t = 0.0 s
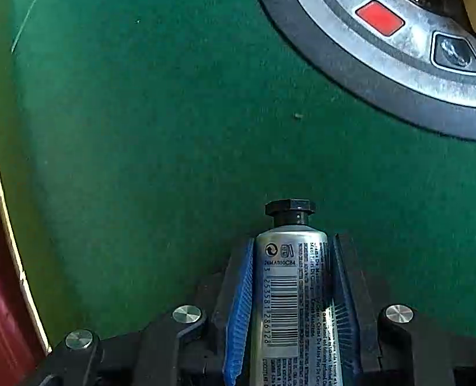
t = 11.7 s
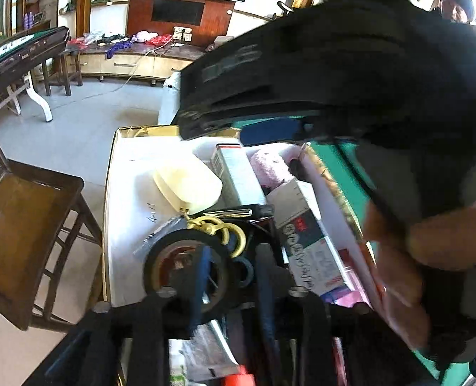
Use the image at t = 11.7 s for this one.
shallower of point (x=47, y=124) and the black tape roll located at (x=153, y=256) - The black tape roll located at (x=153, y=256).
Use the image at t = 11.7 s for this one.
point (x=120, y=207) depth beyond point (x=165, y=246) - 3.3 centimeters.
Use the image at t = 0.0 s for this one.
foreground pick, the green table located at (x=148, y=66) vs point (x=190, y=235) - Point (x=190, y=235).
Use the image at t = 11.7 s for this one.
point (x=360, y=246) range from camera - 19.4 centimeters.
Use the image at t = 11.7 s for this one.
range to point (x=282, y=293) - 8.4 centimeters.
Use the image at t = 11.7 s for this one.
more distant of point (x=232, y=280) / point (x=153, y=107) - Point (x=153, y=107).
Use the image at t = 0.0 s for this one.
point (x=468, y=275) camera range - 12.9 centimeters.
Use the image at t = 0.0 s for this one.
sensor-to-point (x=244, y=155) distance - 15.0 centimeters.
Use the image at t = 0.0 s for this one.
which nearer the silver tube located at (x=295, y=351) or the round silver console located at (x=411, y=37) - The silver tube.
